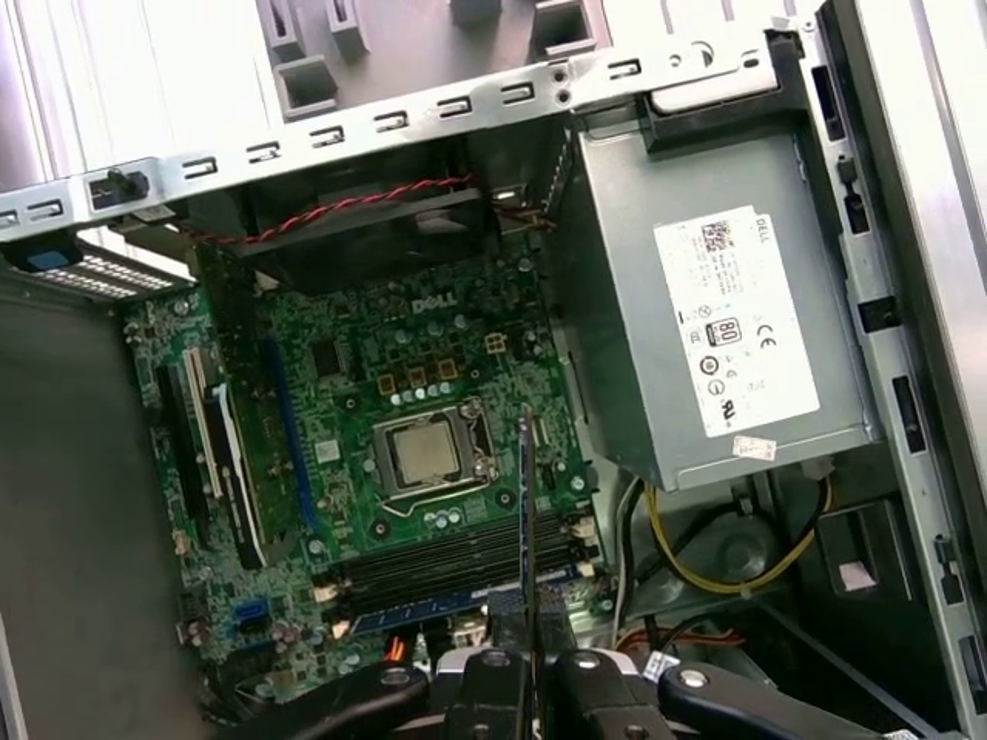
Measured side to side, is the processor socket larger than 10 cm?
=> No.
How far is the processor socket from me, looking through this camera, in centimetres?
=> 35.2
